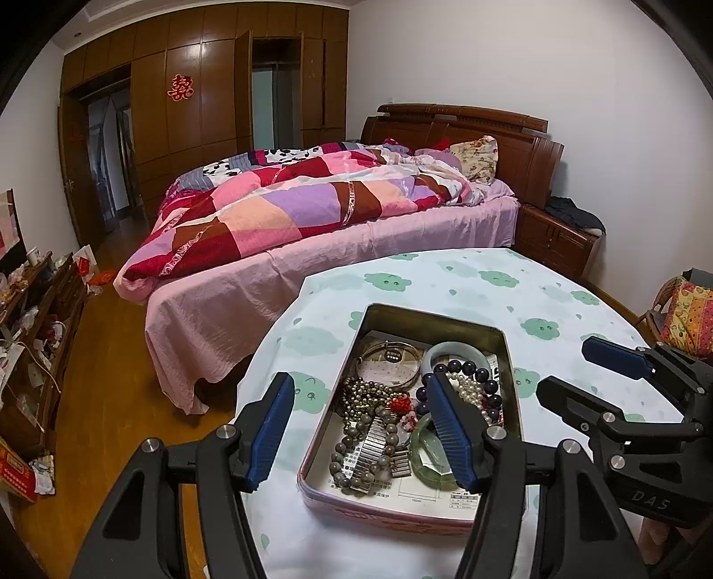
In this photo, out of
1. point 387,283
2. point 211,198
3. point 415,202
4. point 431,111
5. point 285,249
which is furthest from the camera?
point 431,111

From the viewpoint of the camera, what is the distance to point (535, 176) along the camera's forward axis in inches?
51.64

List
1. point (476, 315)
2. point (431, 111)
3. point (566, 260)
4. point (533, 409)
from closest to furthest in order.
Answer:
point (533, 409)
point (476, 315)
point (566, 260)
point (431, 111)

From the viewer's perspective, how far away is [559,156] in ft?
3.852

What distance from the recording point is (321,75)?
2.384 meters

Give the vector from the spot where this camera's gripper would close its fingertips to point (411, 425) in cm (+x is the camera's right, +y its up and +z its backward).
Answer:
(4.1, -5.8, -6.8)

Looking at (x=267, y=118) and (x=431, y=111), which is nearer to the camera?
(x=431, y=111)

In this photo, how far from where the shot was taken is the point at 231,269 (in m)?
0.704

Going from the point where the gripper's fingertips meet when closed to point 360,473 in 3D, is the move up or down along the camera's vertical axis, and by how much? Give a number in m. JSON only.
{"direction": "down", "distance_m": 0.080}

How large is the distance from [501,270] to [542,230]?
1282mm

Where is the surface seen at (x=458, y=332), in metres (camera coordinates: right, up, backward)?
(0.103, -0.027, -0.273)

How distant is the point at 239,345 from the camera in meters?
0.793

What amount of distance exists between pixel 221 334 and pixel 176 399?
0.292m

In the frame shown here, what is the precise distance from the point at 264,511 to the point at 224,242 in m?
0.728

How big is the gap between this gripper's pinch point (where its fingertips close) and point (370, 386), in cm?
10.2

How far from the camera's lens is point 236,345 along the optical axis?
789 millimetres

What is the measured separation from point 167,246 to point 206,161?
2466mm

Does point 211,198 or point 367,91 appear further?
point 367,91

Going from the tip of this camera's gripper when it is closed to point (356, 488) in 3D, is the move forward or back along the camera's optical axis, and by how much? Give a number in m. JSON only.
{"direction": "forward", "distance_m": 0.030}

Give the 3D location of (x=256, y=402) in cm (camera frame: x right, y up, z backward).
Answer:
(-3.7, -3.5, -9.1)

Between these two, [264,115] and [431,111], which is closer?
[431,111]

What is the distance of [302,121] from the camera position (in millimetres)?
2620

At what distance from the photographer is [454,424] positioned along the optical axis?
8.2 cm

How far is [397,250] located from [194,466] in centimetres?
99.1

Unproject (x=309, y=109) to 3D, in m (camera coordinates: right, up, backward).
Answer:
(-0.585, 2.332, -2.582)

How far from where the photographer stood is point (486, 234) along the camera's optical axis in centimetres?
130.0

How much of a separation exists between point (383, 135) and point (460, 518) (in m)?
2.816
